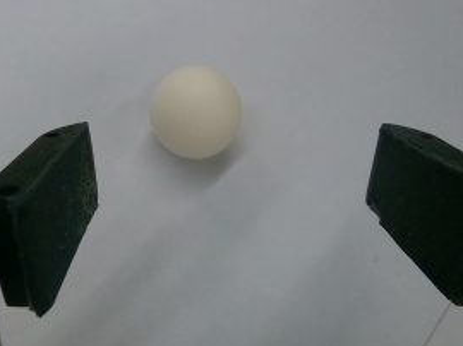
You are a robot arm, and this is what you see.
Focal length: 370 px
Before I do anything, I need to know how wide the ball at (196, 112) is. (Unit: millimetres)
38 millimetres.
